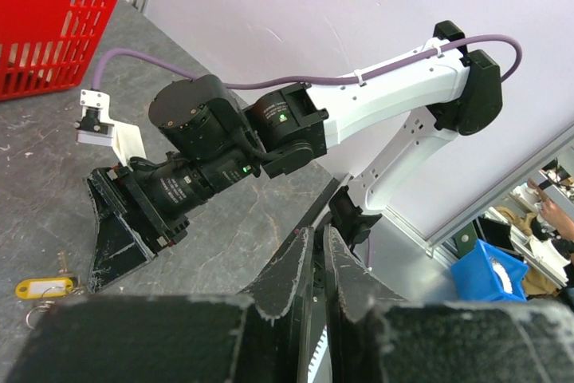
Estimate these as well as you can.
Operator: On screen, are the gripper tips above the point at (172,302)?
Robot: Yes.
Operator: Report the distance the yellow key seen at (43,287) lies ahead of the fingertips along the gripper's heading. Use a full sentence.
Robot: The fingertips would draw even with the yellow key seen at (43,287) after a forward move of 3.1 in.
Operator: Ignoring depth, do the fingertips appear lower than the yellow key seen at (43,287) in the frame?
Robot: No.
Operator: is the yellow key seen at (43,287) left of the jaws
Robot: yes
